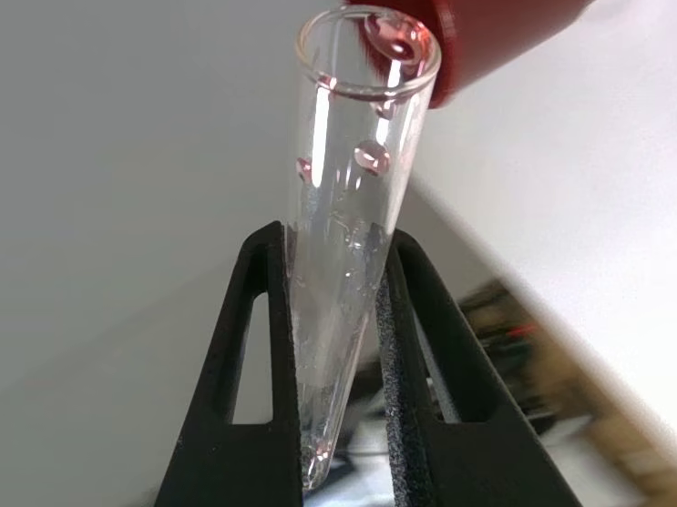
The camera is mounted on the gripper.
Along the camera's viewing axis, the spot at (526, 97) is 350 millimetres out.
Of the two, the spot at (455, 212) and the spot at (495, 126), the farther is the spot at (455, 212).
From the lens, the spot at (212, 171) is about 509 millimetres away.
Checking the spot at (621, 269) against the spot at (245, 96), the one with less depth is the spot at (621, 269).
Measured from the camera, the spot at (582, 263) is 395 millimetres away.
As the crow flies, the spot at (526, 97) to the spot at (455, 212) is 194 millimetres.
